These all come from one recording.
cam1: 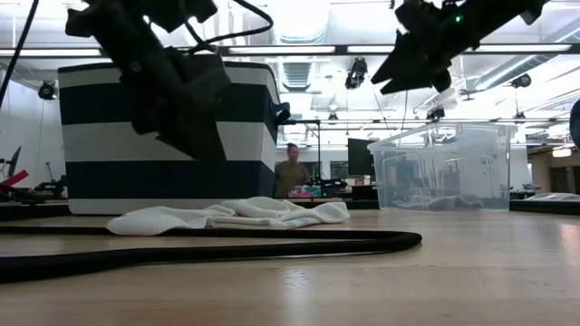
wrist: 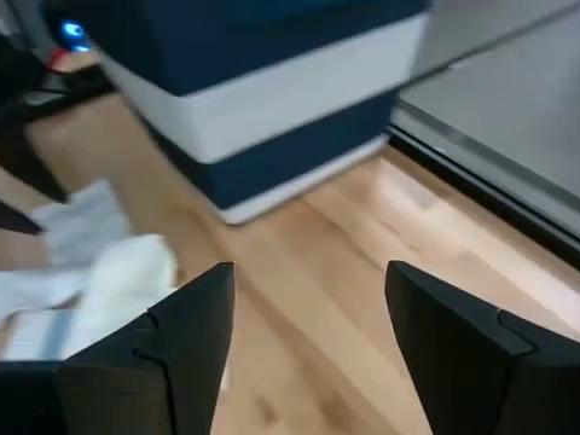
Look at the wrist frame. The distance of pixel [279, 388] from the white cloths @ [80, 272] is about 20.4 centimetres.
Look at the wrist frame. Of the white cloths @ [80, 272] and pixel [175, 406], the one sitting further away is the white cloths @ [80, 272].
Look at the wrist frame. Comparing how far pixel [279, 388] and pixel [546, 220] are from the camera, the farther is pixel [546, 220].
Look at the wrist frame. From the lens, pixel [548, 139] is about 179.3 centimetres away.
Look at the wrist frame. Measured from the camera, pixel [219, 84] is 26.7 centimetres away.
